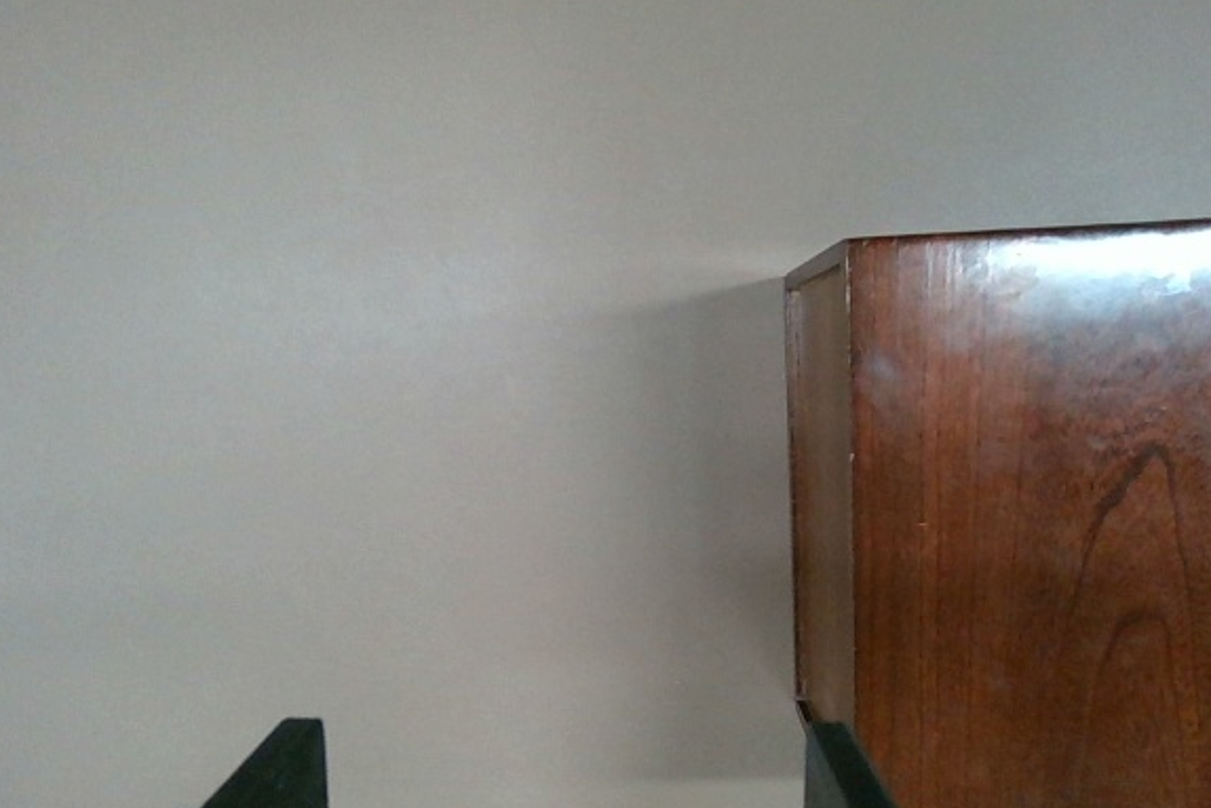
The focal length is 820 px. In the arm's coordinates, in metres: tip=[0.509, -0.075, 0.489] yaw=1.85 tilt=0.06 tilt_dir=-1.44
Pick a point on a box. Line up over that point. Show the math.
Box: pixel (1053, 534)
Spot straight below the gripper: (639, 485)
Error right in the picture ~ 0.227 m
Error up in the picture ~ -0.006 m
Picture right, in the arm's axes = (cos(yaw), sin(yaw)) = (cos(1.85), sin(1.85)) = (-0.276, 0.961)
Picture up, in the arm's axes = (-sin(yaw), cos(yaw)) = (-0.961, -0.276)
Move = error right * picture right + error up * picture up = 0.227 * (-0.276, 0.961) + (-0.006) * (-0.961, -0.276) = (-0.057, 0.220) m
New position = tip + move = (0.509, -0.075) + (-0.057, 0.220) = (0.452, 0.145) m
Distance to move = sqrt((-0.057)**2 + 0.220**2) = 0.227 m
Lined up to begin with (within 0.02 m)? 0.227 >= 0.02, so no
